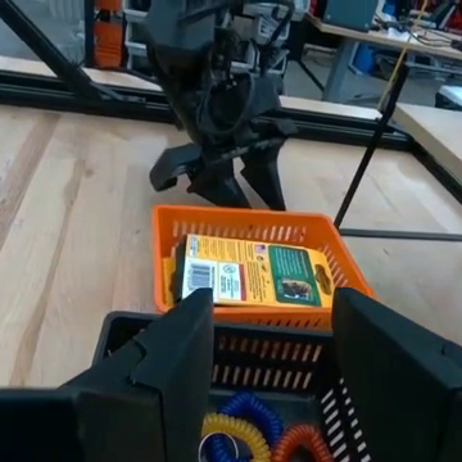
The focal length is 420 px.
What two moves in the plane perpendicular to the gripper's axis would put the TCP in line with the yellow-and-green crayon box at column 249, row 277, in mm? right 2 / down 80
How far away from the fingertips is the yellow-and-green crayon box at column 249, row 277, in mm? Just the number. 193
